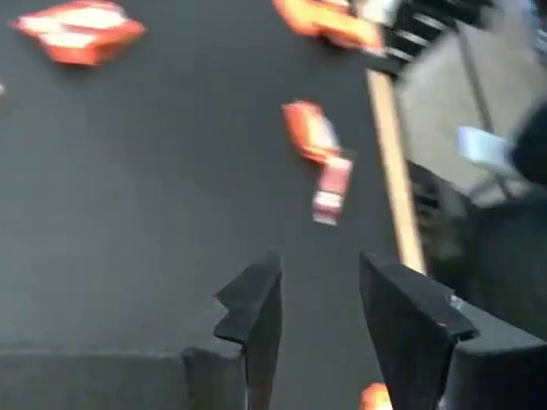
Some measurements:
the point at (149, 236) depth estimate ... 292 mm
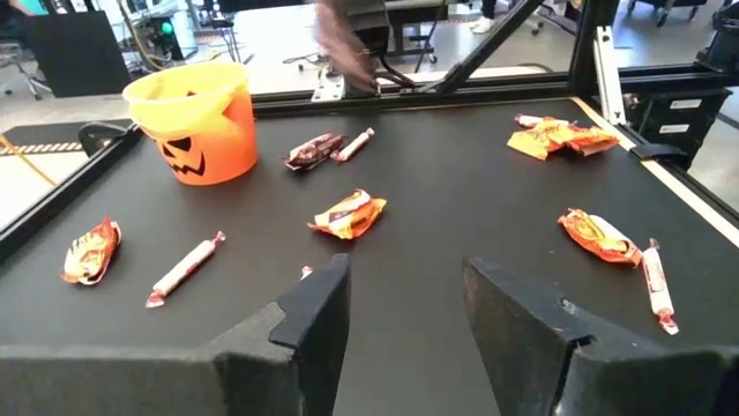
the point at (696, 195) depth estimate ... 382 mm
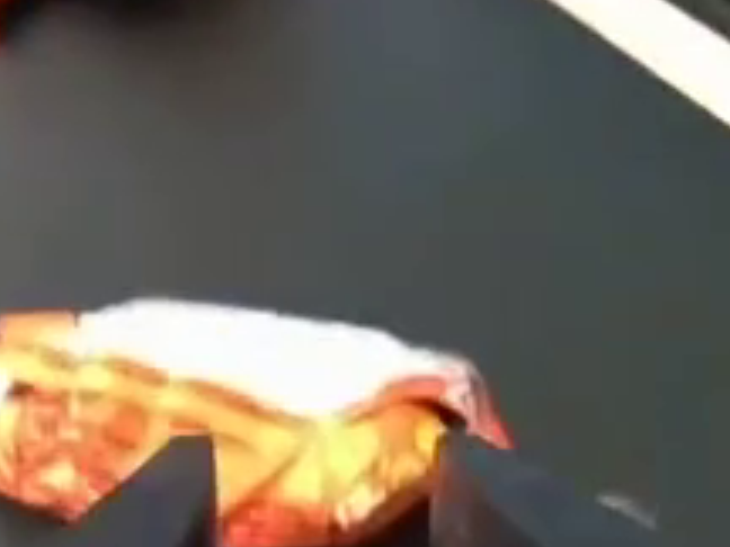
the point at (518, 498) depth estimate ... 90 mm
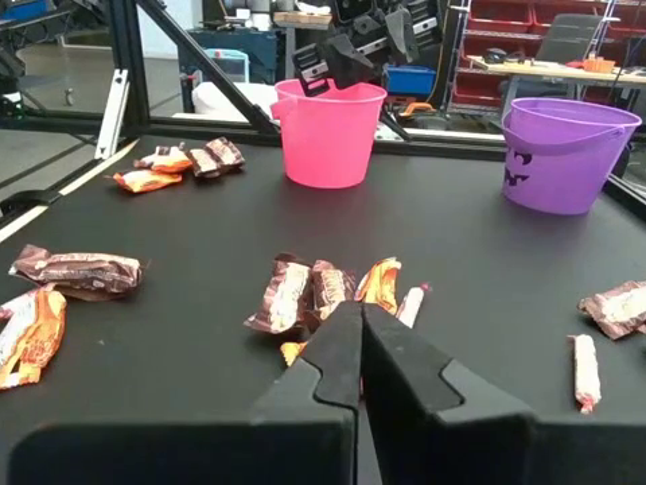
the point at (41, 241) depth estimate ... 413 mm
